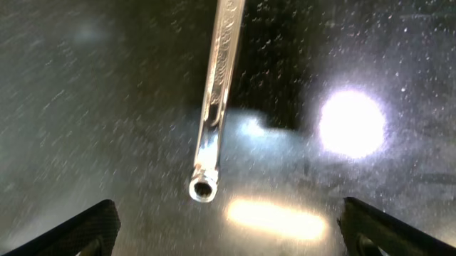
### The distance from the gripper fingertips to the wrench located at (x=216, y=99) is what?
Roughly 0.058 meters.

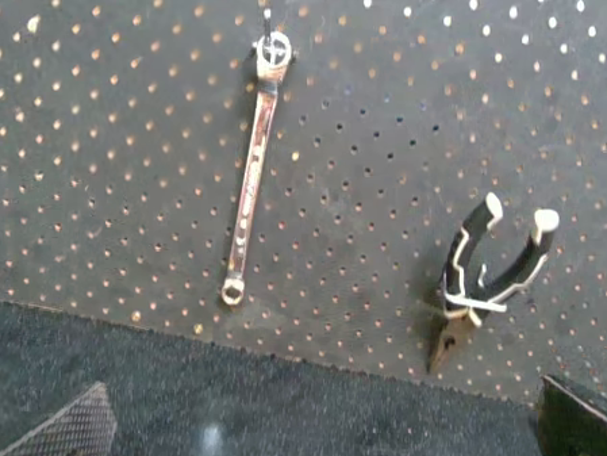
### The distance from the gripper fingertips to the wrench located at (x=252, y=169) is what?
Roughly 0.237 meters.

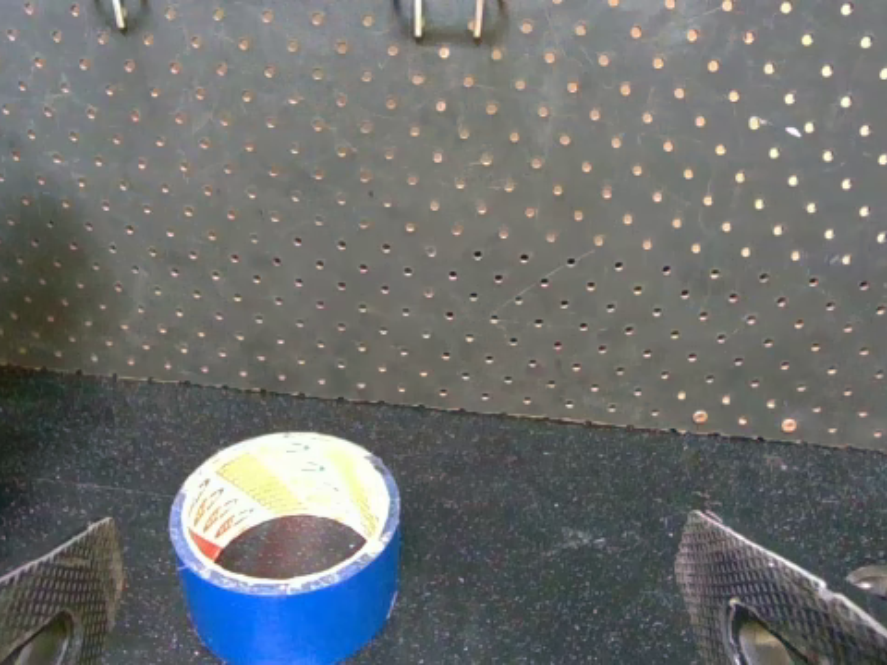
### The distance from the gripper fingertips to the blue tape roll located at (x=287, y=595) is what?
Roughly 0.125 meters.

